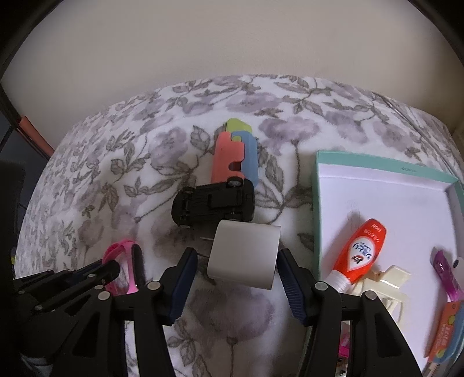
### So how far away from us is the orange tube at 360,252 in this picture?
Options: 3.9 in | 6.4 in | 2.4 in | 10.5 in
3.9 in

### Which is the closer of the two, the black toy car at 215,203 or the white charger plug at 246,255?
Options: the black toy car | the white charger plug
the white charger plug

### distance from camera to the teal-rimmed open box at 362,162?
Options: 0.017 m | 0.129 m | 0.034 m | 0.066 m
0.129 m

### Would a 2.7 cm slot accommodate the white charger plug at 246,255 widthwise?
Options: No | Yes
No

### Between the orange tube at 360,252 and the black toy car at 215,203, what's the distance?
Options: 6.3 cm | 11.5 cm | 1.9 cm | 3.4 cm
11.5 cm

